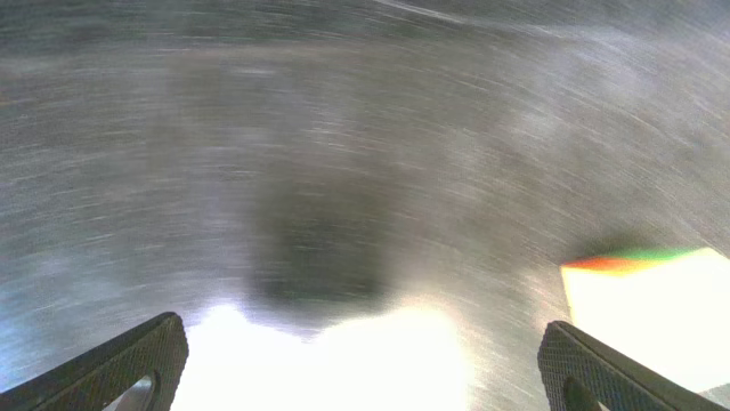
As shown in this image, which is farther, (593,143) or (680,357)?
(593,143)

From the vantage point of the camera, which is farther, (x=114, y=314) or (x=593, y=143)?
(x=593, y=143)

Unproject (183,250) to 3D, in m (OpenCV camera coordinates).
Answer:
(-0.098, 0.022, 0.200)

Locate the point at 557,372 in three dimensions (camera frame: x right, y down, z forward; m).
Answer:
(0.046, 0.039, 0.089)

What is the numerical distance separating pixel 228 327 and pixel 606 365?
0.18 metres

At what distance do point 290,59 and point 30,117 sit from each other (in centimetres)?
13.9

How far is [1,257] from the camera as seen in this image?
189 millimetres

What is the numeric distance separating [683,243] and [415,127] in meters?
0.18

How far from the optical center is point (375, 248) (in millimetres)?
212

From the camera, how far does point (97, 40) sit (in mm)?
198

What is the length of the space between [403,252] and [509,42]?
0.14 metres

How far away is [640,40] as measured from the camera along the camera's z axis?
0.772ft

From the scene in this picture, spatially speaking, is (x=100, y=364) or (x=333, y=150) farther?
(x=333, y=150)

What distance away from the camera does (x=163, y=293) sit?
7.73 inches

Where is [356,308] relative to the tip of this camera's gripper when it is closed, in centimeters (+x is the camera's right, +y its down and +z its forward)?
(-0.5, 2.7, 11.1)

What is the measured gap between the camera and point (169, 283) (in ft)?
0.65

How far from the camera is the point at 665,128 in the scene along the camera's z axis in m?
0.23

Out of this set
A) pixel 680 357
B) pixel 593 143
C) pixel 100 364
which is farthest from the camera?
pixel 593 143

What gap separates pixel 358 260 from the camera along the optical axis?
0.690ft

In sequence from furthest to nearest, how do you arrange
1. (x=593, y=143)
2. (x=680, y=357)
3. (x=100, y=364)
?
(x=593, y=143) > (x=680, y=357) > (x=100, y=364)

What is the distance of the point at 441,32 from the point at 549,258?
15.0cm

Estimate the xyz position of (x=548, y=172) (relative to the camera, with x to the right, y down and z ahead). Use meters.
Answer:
(0.111, -0.022, 0.226)

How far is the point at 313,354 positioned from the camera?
20.4 centimetres

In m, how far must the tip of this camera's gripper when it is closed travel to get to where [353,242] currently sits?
0.11

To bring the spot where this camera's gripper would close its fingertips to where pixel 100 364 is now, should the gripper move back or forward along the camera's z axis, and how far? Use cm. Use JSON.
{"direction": "back", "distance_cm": 2.9}

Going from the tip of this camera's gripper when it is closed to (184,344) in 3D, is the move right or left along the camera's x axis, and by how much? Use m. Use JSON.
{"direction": "left", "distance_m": 0.049}

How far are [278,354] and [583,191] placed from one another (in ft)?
0.67
